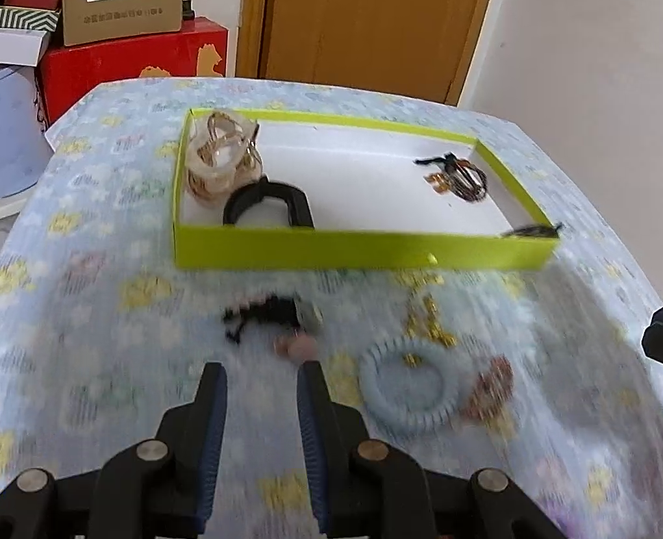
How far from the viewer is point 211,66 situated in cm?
75.8

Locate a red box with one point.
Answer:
(136, 65)

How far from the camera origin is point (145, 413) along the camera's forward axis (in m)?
0.153

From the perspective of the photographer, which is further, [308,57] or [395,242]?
[308,57]

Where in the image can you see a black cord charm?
(265,315)

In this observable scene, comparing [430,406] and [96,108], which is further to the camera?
[96,108]

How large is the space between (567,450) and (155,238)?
0.281 meters

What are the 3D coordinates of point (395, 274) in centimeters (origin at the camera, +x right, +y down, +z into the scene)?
(4.1, 0.3, 25.3)

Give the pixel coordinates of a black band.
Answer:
(265,208)

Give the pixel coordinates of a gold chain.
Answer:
[425, 317]

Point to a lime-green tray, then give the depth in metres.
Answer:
(356, 249), 0.231 metres

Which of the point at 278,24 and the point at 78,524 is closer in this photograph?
the point at 78,524

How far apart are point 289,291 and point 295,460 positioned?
0.096 metres

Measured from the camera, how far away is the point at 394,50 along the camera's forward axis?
44.36 inches

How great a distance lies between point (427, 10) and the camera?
1072mm

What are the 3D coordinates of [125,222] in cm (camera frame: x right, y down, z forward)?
(-13.1, -3.1, 23.2)

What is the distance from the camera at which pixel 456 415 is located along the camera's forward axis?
190 millimetres

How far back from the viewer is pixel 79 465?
127mm

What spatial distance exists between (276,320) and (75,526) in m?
0.147

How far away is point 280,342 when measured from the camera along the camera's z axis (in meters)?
0.191

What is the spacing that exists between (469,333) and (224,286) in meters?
0.148

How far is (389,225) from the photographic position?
28.5 cm

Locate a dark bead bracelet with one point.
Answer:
(457, 178)
